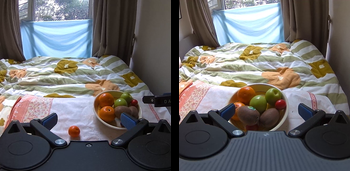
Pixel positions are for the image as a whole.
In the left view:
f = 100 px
viewer distance to the small mandarin at x=74, y=131 - 10.6 inches.
the rumpled flower-print duvet at x=51, y=76 depth value - 35.5 inches.
the cloth at x=72, y=111 camera range - 14.6 inches.
